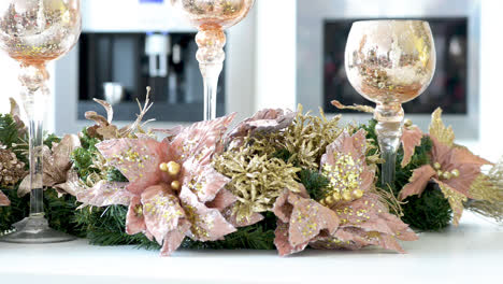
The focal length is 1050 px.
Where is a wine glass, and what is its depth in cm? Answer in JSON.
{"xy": [390, 75], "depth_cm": 125.3}
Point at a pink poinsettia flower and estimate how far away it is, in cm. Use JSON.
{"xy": [171, 184], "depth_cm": 113.1}
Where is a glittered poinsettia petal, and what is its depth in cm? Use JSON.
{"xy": [370, 225], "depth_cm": 112.3}
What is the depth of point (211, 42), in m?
1.377
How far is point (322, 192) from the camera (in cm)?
114.4
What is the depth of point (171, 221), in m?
1.079
